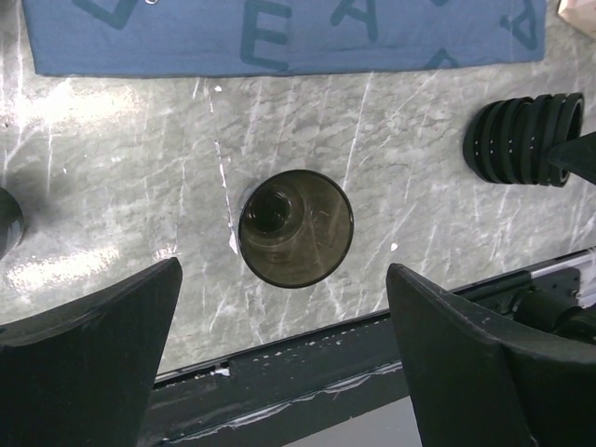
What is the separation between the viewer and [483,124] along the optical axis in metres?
0.378

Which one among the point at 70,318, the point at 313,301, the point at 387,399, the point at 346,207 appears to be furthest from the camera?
the point at 387,399

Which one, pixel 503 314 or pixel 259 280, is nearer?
pixel 259 280

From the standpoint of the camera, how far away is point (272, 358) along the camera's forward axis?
1.269 ft

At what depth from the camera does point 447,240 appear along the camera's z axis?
0.429 meters

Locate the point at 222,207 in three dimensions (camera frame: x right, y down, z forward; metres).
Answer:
(-0.069, -0.017, 0.339)

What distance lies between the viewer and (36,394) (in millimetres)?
69

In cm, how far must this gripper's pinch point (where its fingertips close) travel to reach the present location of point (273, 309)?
23.9

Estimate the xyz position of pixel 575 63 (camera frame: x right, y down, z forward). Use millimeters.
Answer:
(337, -196, 437)

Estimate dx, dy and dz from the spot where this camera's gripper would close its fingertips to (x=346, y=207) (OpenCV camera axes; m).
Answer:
(0.043, -0.032, 0.124)

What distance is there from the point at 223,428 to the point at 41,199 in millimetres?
282

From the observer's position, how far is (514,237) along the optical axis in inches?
18.24

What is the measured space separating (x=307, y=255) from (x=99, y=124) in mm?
203

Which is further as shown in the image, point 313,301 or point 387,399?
point 387,399

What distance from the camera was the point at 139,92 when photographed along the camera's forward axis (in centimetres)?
29.9

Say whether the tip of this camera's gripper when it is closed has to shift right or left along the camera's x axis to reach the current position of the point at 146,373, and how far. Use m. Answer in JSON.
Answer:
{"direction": "left", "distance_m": 0.043}

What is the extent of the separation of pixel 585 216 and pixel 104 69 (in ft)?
1.967

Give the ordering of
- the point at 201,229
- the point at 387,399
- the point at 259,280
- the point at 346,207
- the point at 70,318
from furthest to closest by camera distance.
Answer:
the point at 387,399, the point at 259,280, the point at 201,229, the point at 346,207, the point at 70,318

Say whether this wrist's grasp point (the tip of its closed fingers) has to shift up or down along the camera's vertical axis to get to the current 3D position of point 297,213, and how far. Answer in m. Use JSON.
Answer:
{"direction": "up", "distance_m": 0.029}

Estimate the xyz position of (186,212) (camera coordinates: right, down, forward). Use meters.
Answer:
(-0.100, -0.012, 0.330)

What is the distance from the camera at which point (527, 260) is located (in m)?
0.479

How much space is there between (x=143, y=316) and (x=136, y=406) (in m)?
0.027

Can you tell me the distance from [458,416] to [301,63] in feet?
1.035

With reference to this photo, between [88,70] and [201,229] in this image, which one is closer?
[88,70]

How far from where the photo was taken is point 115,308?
0.320 ft

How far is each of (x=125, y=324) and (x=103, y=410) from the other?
0.86 inches

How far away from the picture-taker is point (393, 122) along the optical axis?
1.234 feet
